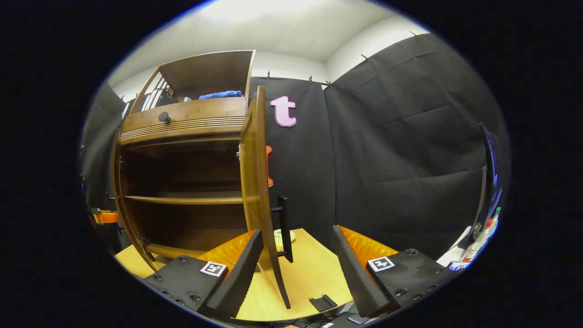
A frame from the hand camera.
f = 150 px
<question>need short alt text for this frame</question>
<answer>Gripper facing an open wooden cabinet</answer>
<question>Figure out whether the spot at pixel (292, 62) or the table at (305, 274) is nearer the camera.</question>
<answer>The table at (305, 274).</answer>
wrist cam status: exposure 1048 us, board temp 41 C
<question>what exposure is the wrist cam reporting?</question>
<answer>The wrist cam reports an exposure of 1048 us.</answer>
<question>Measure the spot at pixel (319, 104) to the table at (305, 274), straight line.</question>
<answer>1375 millimeters.</answer>
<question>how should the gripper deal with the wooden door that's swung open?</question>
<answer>Grip it by its free edge and swing it slowly so the hinges aren't strained.</answer>
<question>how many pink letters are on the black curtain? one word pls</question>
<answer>One</answer>
